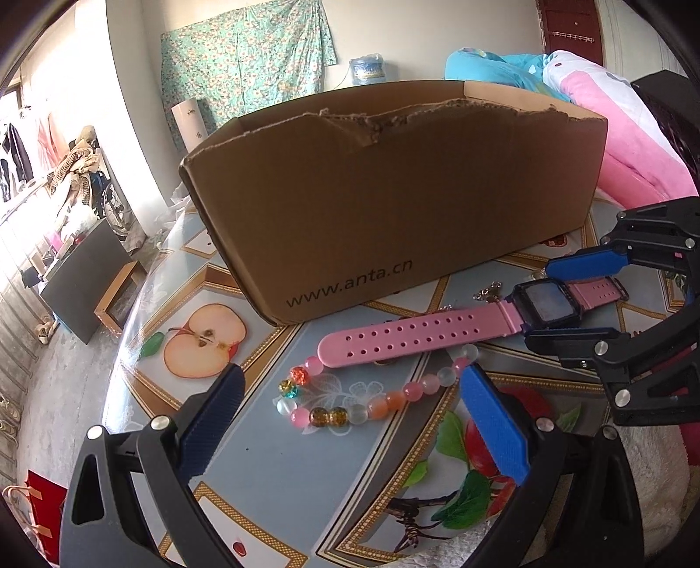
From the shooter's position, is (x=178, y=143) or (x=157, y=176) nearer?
(x=157, y=176)

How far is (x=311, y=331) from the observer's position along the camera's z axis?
0.16 m

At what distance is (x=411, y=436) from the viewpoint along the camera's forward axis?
0.11 meters

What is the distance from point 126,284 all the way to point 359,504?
1.22 metres

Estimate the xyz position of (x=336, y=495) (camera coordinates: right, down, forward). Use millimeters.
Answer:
(-6, 90, 96)

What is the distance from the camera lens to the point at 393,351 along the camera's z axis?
0.434 feet

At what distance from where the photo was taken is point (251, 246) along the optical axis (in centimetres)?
12.0

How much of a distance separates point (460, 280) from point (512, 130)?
0.10 m

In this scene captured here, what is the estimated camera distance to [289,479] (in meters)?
0.10

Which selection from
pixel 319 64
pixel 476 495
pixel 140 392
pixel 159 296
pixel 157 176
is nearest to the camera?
pixel 476 495

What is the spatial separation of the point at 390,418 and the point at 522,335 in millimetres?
89

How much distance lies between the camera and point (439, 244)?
153 millimetres

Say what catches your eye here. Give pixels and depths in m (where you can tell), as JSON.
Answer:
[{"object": "bead bracelet", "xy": [377, 409]}, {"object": "cardboard box", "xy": [393, 196], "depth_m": 0.122}, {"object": "counter", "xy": [271, 471], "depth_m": 0.106}]

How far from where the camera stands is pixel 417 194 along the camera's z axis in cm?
12.4

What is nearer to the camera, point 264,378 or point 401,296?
point 264,378

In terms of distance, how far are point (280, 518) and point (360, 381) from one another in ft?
0.27

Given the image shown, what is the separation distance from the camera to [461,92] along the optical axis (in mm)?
264

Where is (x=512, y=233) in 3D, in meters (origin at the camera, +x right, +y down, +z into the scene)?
(0.115, -0.044, 0.163)
